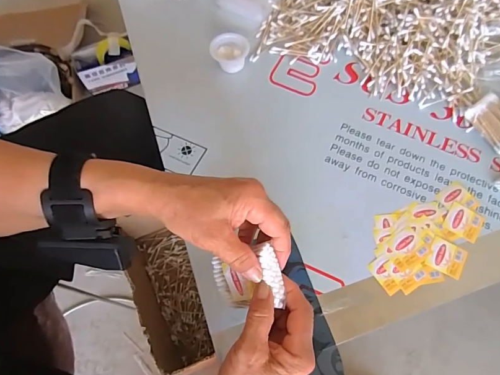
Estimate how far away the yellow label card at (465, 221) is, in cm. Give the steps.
Opposite edges: (444, 218), (480, 233)
Real span ≈ 4.9 cm
Span in pixels = √((480 − 444)² + (233 − 218)²) = 39 px
Focal length ≈ 350 px
Depth = focal length × real span ÷ span in pixels = 350 × 4.9 ÷ 39 = 44.0 cm
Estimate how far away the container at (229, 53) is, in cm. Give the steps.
Opposite edges: (229, 32), (229, 73)
Real span ≈ 5.9 cm
Span in pixels = 73 − 32 = 41 px
Depth = focal length × real span ÷ span in pixels = 350 × 5.9 ÷ 41 = 50.4 cm
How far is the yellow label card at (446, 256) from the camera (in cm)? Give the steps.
Opposite edges: (428, 253), (463, 268)
Real span ≈ 4.6 cm
Span in pixels = √((463 − 428)² + (268 − 253)²) = 38 px
Depth = focal length × real span ÷ span in pixels = 350 × 4.6 ÷ 38 = 42.4 cm
